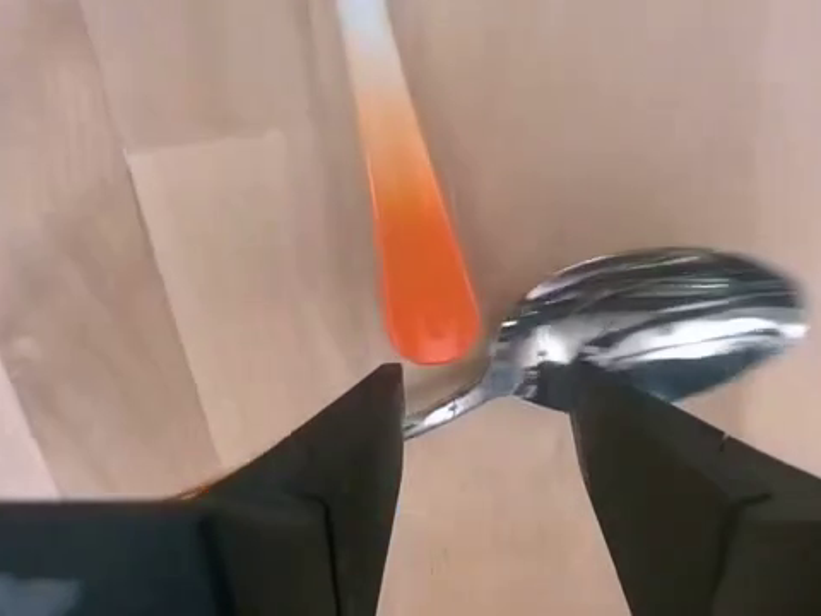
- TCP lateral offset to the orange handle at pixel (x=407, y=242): Left: 0.6 in.
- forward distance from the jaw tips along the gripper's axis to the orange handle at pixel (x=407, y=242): 1.1 in.
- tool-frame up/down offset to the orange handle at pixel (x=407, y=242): Up: 1.0 in.
